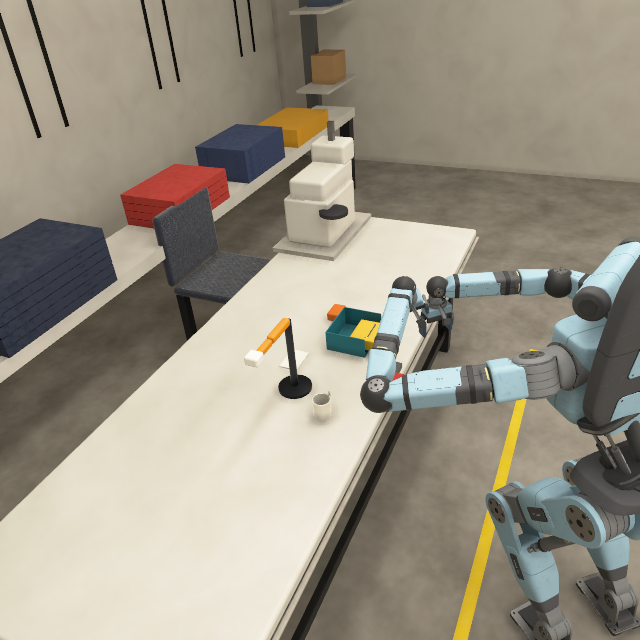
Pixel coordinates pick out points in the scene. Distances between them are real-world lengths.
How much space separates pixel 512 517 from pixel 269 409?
0.936m

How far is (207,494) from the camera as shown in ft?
6.095

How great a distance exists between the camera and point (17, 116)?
3.708 metres

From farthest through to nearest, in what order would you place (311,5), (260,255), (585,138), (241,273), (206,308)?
1. (585,138)
2. (311,5)
3. (260,255)
4. (206,308)
5. (241,273)

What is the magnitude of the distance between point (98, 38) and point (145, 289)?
71.22 inches

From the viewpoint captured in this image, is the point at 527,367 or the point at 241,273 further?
the point at 241,273

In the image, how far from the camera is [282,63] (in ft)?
20.991

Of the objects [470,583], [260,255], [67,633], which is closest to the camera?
[67,633]

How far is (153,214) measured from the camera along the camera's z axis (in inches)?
138.04

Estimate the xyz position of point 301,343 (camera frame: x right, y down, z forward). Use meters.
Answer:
(-0.078, 0.099, 2.489)

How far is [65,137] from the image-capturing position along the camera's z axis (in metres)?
4.068

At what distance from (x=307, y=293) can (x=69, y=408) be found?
166.2 centimetres

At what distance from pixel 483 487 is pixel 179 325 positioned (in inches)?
90.92

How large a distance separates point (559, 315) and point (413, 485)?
1.753 m

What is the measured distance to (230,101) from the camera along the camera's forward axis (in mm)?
5763

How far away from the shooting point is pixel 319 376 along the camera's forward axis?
90.57 inches

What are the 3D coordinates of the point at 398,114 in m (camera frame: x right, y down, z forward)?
(0.821, -2.150, 6.167)

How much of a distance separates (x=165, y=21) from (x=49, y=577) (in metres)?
4.427

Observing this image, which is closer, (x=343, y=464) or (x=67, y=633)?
(x=67, y=633)

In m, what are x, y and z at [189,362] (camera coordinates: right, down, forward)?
(-0.539, 0.175, 2.434)

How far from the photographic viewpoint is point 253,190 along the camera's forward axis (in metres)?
4.152

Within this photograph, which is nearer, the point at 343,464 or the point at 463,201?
the point at 343,464

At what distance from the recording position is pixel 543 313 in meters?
3.900
